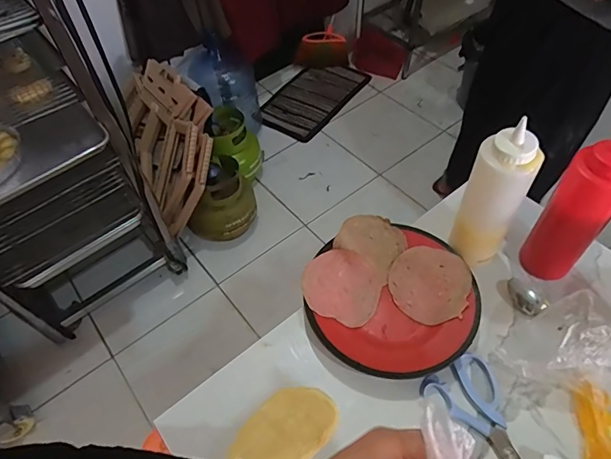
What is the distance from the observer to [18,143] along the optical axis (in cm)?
104.8

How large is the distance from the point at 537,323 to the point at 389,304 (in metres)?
0.171

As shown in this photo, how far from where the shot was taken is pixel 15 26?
85.5 centimetres

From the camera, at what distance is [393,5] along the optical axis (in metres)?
2.314

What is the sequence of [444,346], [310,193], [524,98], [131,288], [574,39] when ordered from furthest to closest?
[310,193]
[131,288]
[524,98]
[574,39]
[444,346]

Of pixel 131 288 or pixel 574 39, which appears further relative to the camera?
pixel 131 288

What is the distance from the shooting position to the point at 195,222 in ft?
5.355

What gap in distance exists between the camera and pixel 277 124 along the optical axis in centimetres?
211.8

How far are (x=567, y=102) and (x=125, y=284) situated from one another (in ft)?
4.476

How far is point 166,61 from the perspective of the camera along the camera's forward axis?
1.681 meters

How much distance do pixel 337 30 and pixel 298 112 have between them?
1.696ft

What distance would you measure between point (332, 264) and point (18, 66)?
1167 mm

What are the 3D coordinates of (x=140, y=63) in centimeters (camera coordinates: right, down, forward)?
(-65.0, -65.3, 172.0)

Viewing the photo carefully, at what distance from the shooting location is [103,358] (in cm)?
143.8

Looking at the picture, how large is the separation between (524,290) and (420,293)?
0.130 meters

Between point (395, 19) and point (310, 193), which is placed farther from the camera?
point (395, 19)

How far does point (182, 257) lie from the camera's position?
1546mm

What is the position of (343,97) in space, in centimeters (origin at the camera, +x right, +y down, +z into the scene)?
(19.2, -67.6, 223.2)

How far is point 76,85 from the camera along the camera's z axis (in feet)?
3.283

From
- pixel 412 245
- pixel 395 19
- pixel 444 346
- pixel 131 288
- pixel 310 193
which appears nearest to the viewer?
pixel 444 346

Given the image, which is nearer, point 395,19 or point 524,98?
point 524,98

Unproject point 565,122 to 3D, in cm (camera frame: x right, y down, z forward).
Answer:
(57.1, -23.6, 95.8)

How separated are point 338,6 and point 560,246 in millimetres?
2091
